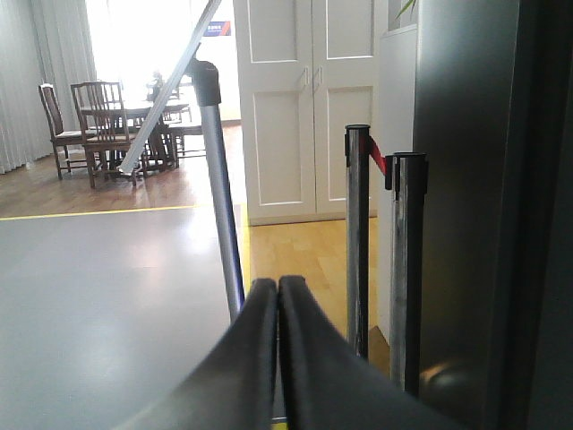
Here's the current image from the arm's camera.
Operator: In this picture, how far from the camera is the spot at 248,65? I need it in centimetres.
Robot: The camera is 240.2 cm from the spot at 248,65.
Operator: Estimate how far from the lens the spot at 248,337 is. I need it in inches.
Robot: That's 3.4 in.
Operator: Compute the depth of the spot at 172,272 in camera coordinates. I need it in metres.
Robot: 2.277 m.
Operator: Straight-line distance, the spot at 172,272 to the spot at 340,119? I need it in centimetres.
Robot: I'd say 123.9 cm.
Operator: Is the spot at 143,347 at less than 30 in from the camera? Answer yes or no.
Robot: No
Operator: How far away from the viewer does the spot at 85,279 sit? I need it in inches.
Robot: Maybe 90.5 in.
